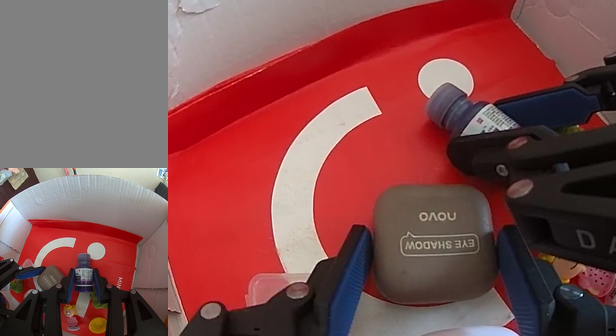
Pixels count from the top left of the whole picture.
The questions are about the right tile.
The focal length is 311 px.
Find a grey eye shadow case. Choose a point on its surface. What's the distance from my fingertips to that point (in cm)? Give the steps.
Where the fingertips would meet: pixel (429, 230), depth ≈ 13.1 cm
Grey eye shadow case: pixel (433, 248), depth ≈ 10.8 cm
Ahead = object depth - fingertip depth = 10.8 - 13.1 = -2.3 cm
Right of the fingertips ≈ 0.2 cm
Down from the fingertips ≈ 0.1 cm
Distance = √(ahead² + right² + down²) = √((-2.3)² + 0.2² + 0.1²) = 2.3 cm
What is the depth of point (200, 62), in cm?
10.4
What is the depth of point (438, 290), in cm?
10.3
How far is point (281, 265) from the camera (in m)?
0.11
